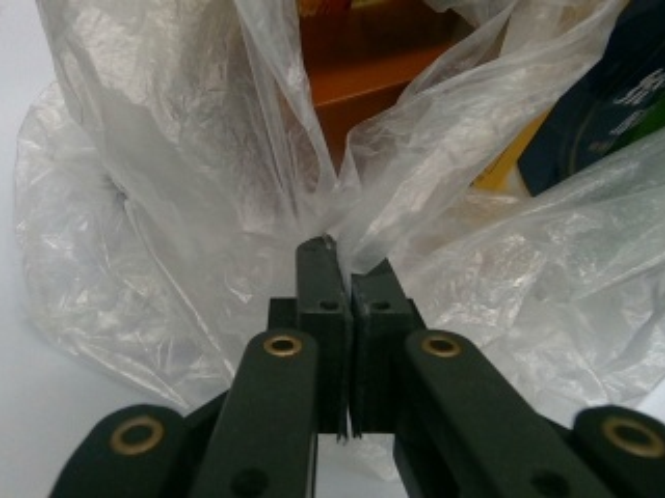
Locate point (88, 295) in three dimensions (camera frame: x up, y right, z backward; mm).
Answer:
(-15, -80, -141)

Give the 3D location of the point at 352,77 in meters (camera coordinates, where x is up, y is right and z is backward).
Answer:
(0.058, 0.006, -0.155)

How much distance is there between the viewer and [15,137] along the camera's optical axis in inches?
7.01

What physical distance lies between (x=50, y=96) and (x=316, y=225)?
0.514 feet

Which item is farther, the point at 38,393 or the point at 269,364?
the point at 38,393

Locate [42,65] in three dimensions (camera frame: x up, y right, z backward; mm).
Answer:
(91, -144, -210)

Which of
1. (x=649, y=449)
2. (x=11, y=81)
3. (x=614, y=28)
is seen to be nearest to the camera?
(x=649, y=449)

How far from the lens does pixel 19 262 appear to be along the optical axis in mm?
143

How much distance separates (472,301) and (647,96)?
69 mm

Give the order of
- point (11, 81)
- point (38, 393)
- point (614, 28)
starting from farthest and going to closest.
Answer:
point (11, 81) > point (38, 393) > point (614, 28)

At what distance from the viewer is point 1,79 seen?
0.20m

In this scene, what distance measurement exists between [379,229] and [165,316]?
7.6 centimetres

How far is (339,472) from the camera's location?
0.11 metres

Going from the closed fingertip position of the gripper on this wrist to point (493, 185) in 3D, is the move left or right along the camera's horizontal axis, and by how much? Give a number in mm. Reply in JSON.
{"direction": "right", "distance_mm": 52}

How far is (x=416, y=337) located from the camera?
0.07 metres

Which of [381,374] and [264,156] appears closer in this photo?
[381,374]

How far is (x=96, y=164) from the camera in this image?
17.1cm

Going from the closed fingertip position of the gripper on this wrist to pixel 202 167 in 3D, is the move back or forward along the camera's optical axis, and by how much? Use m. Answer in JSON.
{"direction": "forward", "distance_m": 0.023}

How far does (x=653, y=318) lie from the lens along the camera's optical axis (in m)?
0.16

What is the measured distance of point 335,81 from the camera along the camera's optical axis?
6.04 inches

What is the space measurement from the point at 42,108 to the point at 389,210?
17.4 cm

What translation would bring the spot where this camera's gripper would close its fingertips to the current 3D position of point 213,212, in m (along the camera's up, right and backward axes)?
(0.019, -0.037, -0.029)

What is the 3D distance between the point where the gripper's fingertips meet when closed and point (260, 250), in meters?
0.03

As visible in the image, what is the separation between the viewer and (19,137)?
0.18 metres

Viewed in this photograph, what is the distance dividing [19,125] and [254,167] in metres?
0.12

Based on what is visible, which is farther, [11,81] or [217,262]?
[11,81]
